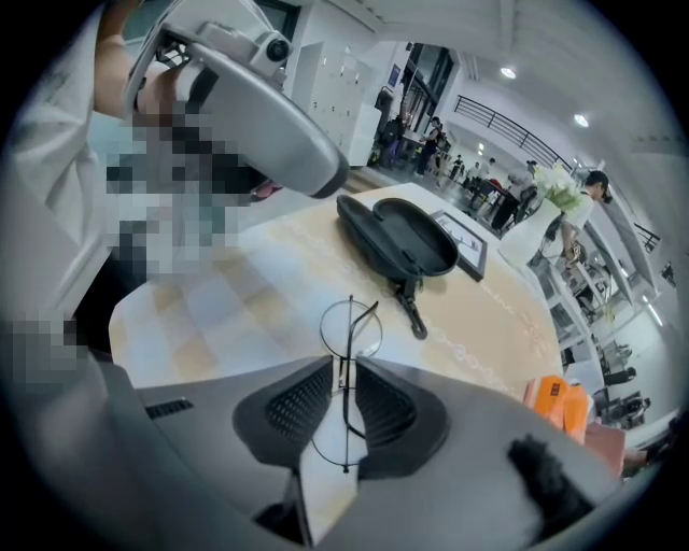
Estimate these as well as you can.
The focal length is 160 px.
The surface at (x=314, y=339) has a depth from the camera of 4.8 inches.
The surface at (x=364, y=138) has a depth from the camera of 84.6 inches.
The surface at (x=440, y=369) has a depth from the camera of 4.9 inches.
